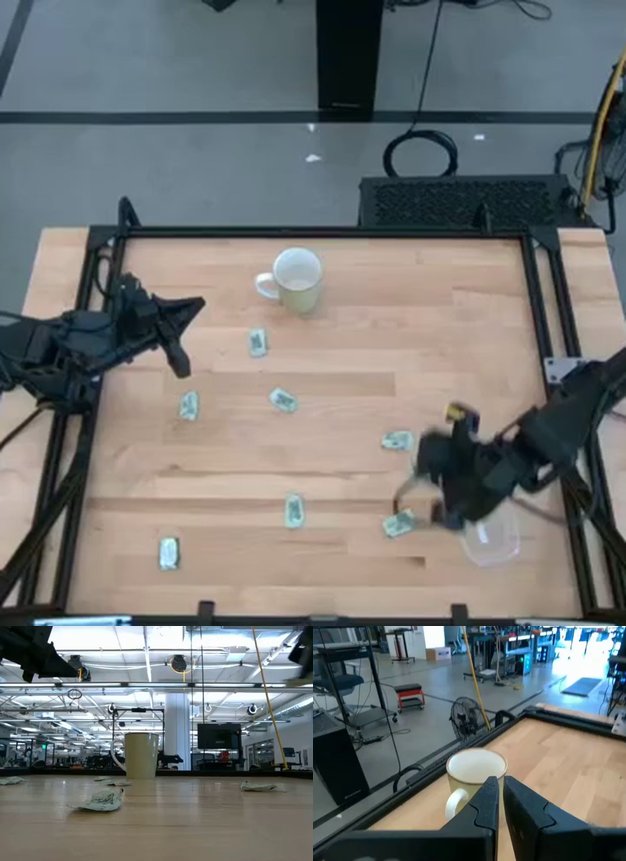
The estimated depth of the surface at <410, 700> from the camera is 3.7 meters.
The distance between the camera and the surface at <621, 667> comes out to 1.1 meters.
From where the picture was taken, the white mug seen at <474, 771> is about 0.3 meters away.
The estimated distance from the white mug seen at <474, 771> to the surface at <391, 672> is 5.8 meters.
